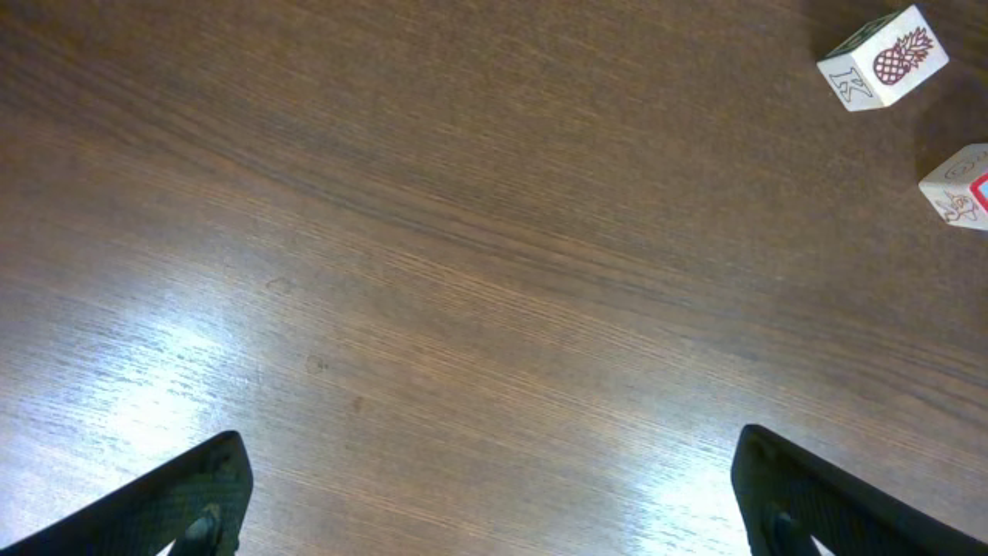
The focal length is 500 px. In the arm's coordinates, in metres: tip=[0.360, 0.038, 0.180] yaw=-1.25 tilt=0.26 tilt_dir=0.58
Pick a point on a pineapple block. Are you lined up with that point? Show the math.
Pineapple block: pixel (883, 59)
Going straight down, the gripper lands at: (516, 269)
Error right in the image ≈ 0.160 m
Error up in the image ≈ 0.105 m
Image right, in the arm's axes = (cos(yaw), sin(yaw)) = (cos(-1.25), sin(-1.25)) = (0.315, -0.949)
Image up, in the arm's axes = (-sin(yaw), cos(yaw)) = (0.949, 0.315)
Move = error right * image right + error up * image up = 0.160 * (0.315, -0.949) + 0.105 * (0.949, 0.315) = (0.150, -0.119) m
Goal = tip + move = (0.360, 0.038) + (0.150, -0.119) = (0.510, -0.081) m
Length of the move = sqrt(0.150^2 + (-0.119)^2) = 0.191 m
Lined up (within 0.02 m)? 0.191 >= 0.02, so no
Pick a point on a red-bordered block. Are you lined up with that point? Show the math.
Red-bordered block: pixel (960, 186)
Going straight down, the gripper lands at: (516, 269)
Error right in the image ≈ 0.207 m
Error up in the image ≈ 0.050 m
Image right, in the arm's axes = (cos(yaw), sin(yaw)) = (cos(-1.25), sin(-1.25)) = (0.315, -0.949)
Image up, in the arm's axes = (-sin(yaw), cos(yaw)) = (0.949, 0.315)
Move = error right * image right + error up * image up = 0.207 * (0.315, -0.949) + 0.050 * (0.949, 0.315) = (0.113, -0.181) m
Goal = tip + move = (0.360, 0.038) + (0.113, -0.181) = (0.473, -0.143) m
Length of the move = sqrt(0.113^2 + (-0.181)^2) = 0.213 m
Lined up (within 0.02 m)? 0.213 >= 0.02, so no
